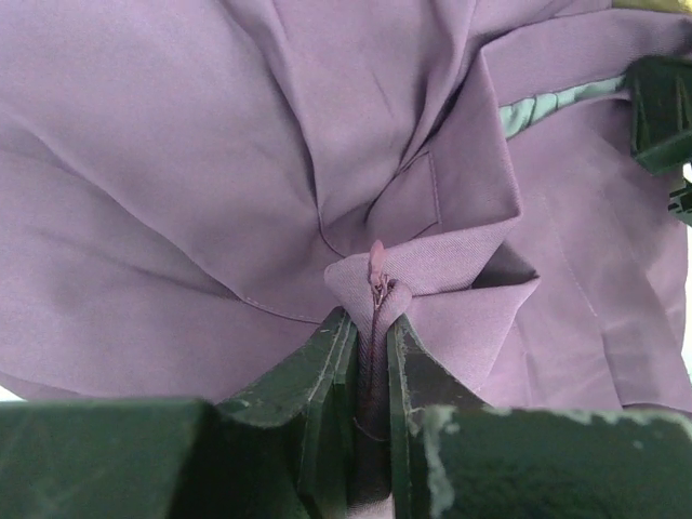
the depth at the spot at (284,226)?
roughly 217 millimetres
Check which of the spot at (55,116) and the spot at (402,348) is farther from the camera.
the spot at (55,116)
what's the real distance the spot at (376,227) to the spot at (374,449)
roughly 125 millimetres
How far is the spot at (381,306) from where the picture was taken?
roughly 127 millimetres
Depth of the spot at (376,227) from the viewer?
roughly 220 millimetres
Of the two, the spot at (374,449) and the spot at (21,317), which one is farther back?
the spot at (21,317)
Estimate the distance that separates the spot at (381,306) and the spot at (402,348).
roughly 24 millimetres
